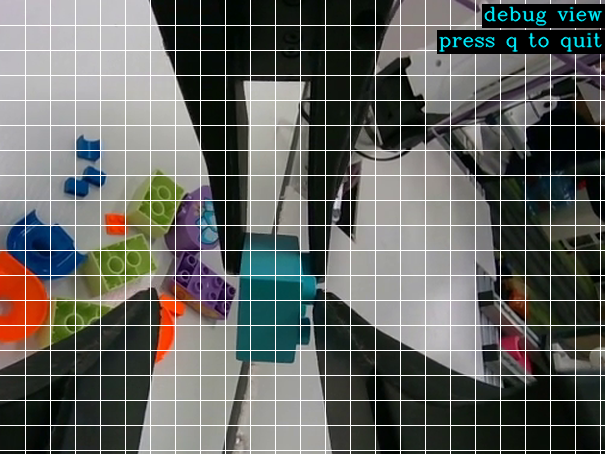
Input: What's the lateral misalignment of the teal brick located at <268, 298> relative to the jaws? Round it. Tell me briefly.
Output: Something like 1 centimeter right.
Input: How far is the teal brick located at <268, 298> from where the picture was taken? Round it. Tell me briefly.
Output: Approximately 14 centimeters.
